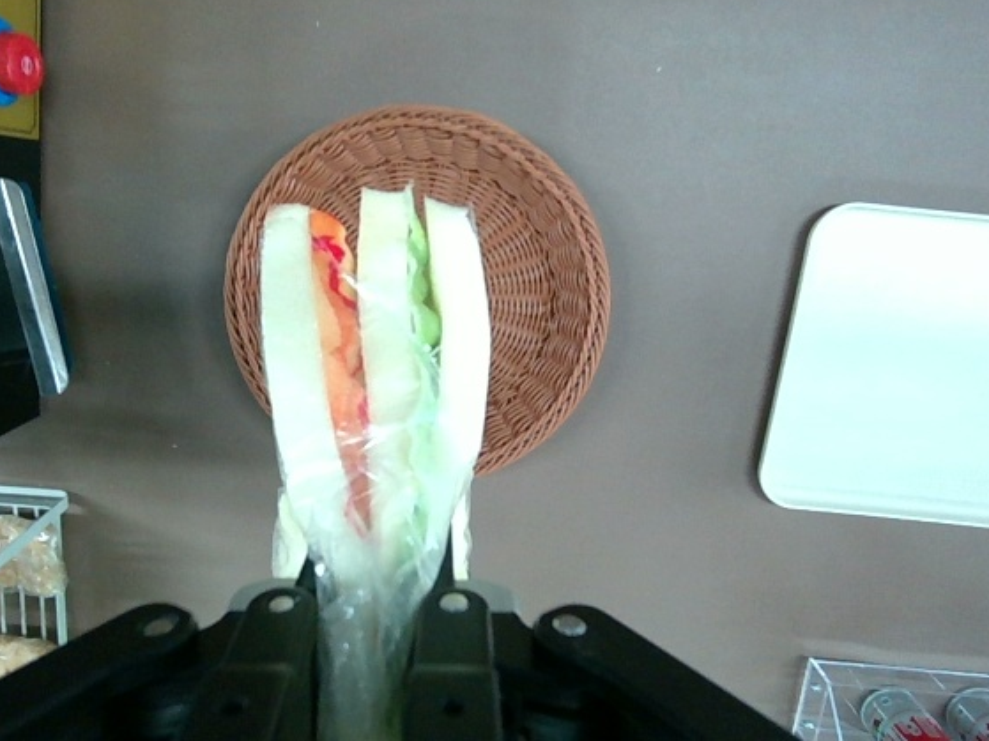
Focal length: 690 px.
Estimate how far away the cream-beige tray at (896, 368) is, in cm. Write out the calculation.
True span ~ 26.9 cm
Opposite edges: (877, 517), (907, 208)
Span in pixels = sqrt((907 - 877)**2 + (517 - 208)**2) = 310 px
Distance from the camera = focal length * true span / span in pixels = 690 * 26.9 / 310 = 59.9 cm
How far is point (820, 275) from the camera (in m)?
0.555
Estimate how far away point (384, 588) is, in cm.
12.3
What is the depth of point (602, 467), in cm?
60.1
